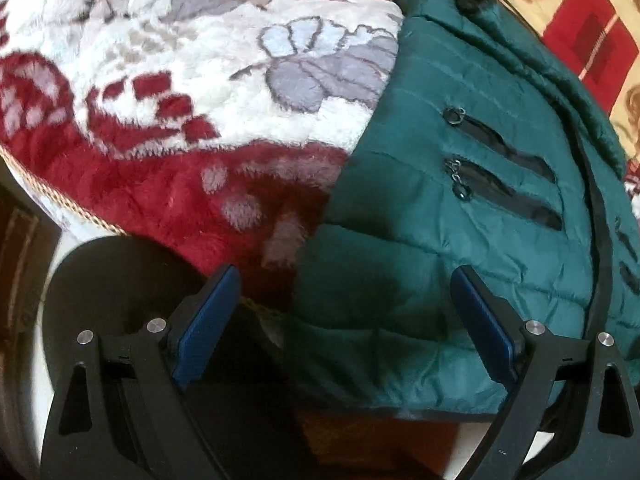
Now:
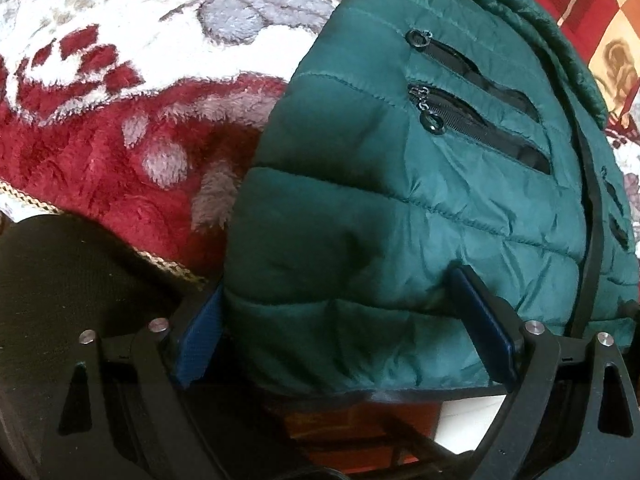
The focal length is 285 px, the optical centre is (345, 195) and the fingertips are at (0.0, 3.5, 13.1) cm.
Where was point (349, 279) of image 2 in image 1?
[390, 313]
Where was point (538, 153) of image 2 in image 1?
[550, 212]
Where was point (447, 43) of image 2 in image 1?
[477, 116]
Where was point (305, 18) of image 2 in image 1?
[360, 92]
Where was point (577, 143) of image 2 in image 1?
[588, 199]
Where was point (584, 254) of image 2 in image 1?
[590, 299]
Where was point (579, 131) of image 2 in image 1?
[593, 187]
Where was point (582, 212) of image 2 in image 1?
[590, 261]
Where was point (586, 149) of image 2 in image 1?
[598, 202]
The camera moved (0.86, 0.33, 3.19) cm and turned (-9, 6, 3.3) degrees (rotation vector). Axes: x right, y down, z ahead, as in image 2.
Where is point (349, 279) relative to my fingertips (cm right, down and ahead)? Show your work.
Match in image 1: (390, 313)
Lens distortion: too large to triangulate
Depth ≈ 9.8 cm
Right of the camera = (x − centre x) × depth ÷ focal length = (349 − 345) × 9.8 ÷ 285 = 0.1 cm
Down from the camera = (y − centre y) × depth ÷ focal length = (279 − 195) × 9.8 ÷ 285 = 2.9 cm
From the fingertips = (right, down, depth) − fingertips = (0.1, 2.9, 9.8) − (0.0, 3.5, 13.1) = (0.1, -0.6, -3.3) cm
Between the fingers? maybe
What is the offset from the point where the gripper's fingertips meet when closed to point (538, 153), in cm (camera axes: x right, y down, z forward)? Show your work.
Match in image 1: (550, 212)
Lens distortion: too large to triangulate
Depth ≈ 14.8 cm
Right of the camera ≈ 12.1 cm
Down from the camera ≈ -2.7 cm
From the fingertips = (right, down, depth) − fingertips = (12.1, -2.7, 14.8) − (0.0, 3.5, 13.1) = (12.1, -6.2, 1.7) cm
Between the fingers? no
